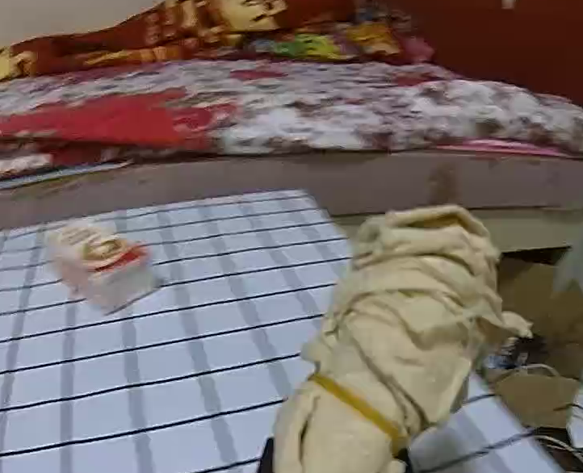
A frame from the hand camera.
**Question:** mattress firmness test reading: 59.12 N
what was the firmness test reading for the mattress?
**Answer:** the mattress's firmness test reading was 59.12 N.

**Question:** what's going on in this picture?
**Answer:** a gripper wrapped in cream cloth with a yellow band reaches over a white surface with grid lines, with a small box on it and a bed behind.

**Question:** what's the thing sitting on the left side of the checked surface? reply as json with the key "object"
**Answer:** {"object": "small white and red box"}

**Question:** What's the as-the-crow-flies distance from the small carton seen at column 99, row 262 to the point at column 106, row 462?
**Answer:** ~0.174 metres

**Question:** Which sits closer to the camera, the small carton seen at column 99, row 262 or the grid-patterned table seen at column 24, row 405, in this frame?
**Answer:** the grid-patterned table

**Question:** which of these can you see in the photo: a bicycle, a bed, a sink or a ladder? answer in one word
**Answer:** bed

